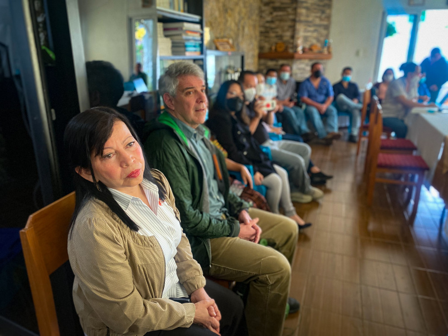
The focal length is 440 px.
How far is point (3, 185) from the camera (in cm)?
215.1
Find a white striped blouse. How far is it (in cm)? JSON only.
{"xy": [157, 228], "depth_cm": 182.1}
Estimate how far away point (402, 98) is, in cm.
447.5
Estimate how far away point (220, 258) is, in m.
2.23
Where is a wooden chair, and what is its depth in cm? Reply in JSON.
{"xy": [390, 161], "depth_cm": 348.0}
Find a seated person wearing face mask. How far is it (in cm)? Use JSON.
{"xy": [279, 148], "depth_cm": 391.7}
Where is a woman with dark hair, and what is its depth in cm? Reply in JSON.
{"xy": [249, 148], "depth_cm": 322.7}
